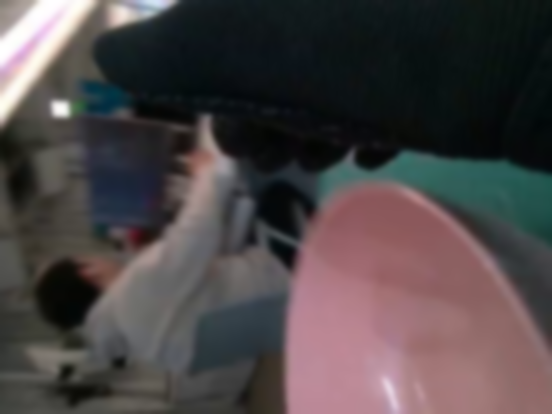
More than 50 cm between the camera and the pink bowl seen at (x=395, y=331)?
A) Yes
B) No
B) No
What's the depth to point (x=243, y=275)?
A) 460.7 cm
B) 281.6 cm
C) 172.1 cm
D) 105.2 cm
D) 105.2 cm
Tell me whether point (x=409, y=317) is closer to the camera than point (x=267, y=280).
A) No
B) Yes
B) Yes
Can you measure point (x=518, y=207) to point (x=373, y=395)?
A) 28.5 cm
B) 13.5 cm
B) 13.5 cm
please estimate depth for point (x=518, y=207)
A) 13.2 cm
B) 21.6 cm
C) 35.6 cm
B) 21.6 cm
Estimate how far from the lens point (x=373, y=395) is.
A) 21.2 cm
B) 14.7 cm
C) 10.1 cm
A) 21.2 cm
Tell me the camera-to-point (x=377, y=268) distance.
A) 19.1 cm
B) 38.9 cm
A) 19.1 cm
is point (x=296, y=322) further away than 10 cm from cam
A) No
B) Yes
B) Yes
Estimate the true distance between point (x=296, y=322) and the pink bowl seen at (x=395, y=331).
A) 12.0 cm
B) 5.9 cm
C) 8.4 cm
B) 5.9 cm
